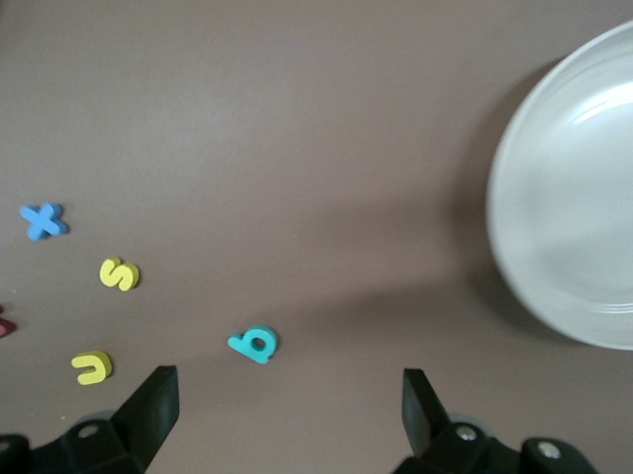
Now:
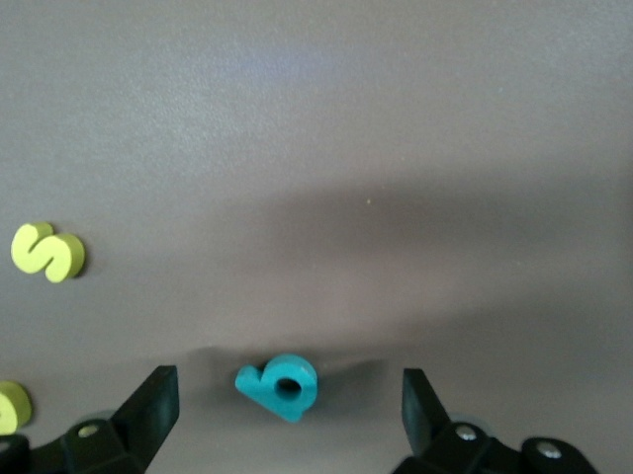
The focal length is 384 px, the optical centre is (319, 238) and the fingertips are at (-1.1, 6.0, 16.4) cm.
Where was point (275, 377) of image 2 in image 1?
[250, 338]
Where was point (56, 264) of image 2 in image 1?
[124, 280]
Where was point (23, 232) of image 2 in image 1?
[106, 264]
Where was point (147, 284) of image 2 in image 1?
[175, 289]
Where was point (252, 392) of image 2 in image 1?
[237, 346]
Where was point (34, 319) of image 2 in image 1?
[112, 313]
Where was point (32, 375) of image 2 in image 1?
[111, 346]
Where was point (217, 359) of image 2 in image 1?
[216, 330]
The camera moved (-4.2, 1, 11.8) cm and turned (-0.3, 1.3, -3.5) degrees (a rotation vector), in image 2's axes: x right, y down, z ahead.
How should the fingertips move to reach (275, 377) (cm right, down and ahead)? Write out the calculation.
In image 1: (250, 338)
Lens distortion: small
Without the rotation = (250, 338) rotated by (0.3, -1.3, 3.5) degrees = (235, 332)
Shift in y = 332 - 377 = -45 px
Pixels from centre = 332 - 238 = 94 px
Depth = (focal length × move down - pixels from centre × move ahead) / shift = (384 × 1 - 94 × 11.8) / (-45) = (384 - 1109.2) / (-45) = -725.2 / (-45) = 16.1 cm
Right of the camera = (x - centre x) × depth / focal length = (275 - 319) × 16.1 / 384 = -1.8 cm
Down from the camera = (y - centre y) × depth / focal length = (377 - 238) × 16.1 / 384 = 5.8 cm
From the fingertips = (right, down, depth) - fingertips = (-1.8, 5.8, 16.1) - (-1.1, 6.0, 16.4) = (-0.7, -0.2, -0.3) cm
If I closed now, would that point be between the fingertips? yes
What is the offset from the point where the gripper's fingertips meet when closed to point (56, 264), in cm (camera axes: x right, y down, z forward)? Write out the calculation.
In image 1: (124, 280)
Lens distortion: small
Without the rotation = (124, 280) rotated by (0.3, -1.3, 3.5) degrees = (111, 266)
Shift in x = 111 - 56 = 55 px
Pixels from centre = 111 - 319 = -208 px
Depth = (focal length × move right - pixels from centre × move ahead) / shift = (384 × (-4.2) - (-208) × 11.8) / 55 = (-1612.8 - (-2454.4)) / 55 = 841.6 / 55 = 15.3 cm
Right of the camera = (x - centre x) × depth / focal length = (56 - 319) × 15.3 / 384 = -10.5 cm
Down from the camera = (y - centre y) × depth / focal length = (264 - 238) × 15.3 / 384 = 1.0 cm
From the fingertips = (right, down, depth) - fingertips = (-10.5, 1.0, 15.3) - (-1.1, 6.0, 16.4) = (-9.4, -5.0, -1.1) cm
If I closed now, would that point be between the fingertips? no
